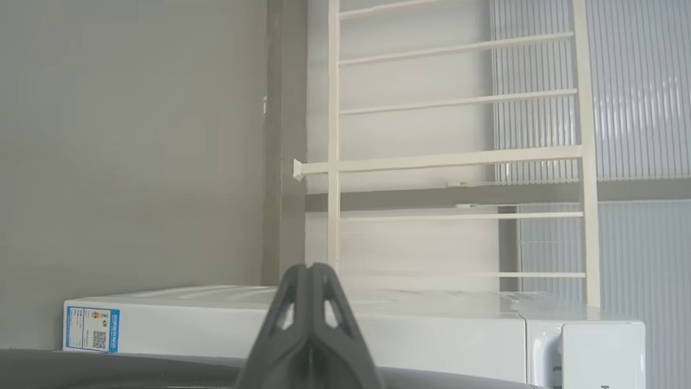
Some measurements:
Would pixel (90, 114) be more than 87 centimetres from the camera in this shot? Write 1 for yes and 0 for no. 0
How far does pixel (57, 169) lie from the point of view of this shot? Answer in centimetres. 57.8 centimetres
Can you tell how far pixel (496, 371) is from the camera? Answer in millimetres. 428 millimetres
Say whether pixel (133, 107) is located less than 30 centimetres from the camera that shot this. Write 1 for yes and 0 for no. 0
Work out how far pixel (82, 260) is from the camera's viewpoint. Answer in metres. 0.611 metres
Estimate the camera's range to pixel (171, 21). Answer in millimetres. 831 millimetres
